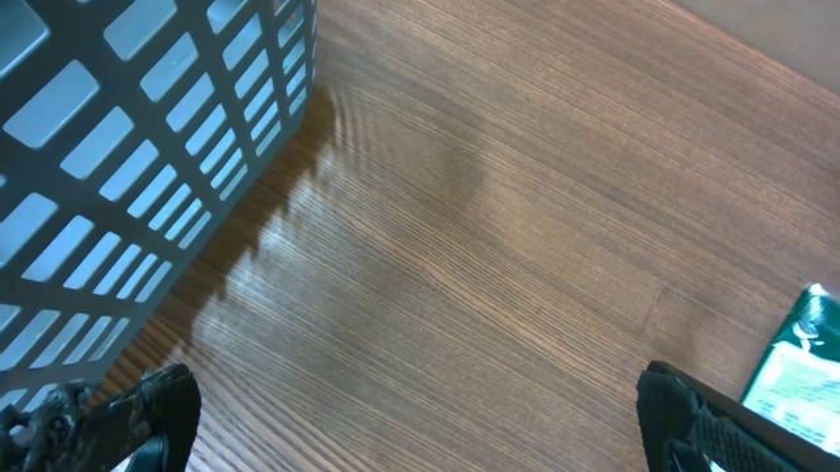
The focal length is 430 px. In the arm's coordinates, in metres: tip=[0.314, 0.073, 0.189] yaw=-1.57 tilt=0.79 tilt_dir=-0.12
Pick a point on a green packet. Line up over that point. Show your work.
Green packet: at (792, 395)
Going straight down, the gripper lands at: (384, 383)
Error right in the image ≈ 0.298 m
Error up in the image ≈ -0.007 m
Image right, in the arm's axes = (cos(yaw), sin(yaw)) = (cos(-1.57), sin(-1.57)) = (0.001, -1.000)
Image up, in the arm's axes = (-sin(yaw), cos(yaw)) = (1.000, 0.001)
Move = error right × image right + error up × image up = 0.298 × (0.001, -1.000) + (-0.007) × (1.000, 0.001) = (-0.007, -0.298) m
New position = tip + move = (0.314, 0.073) + (-0.007, -0.298) = (0.307, -0.225) m
Distance to move = √((-0.007)² + (-0.298)²) = 0.298 m
Lined up before the move (within 0.02 m)? 0.298 ≥ 0.02, so no
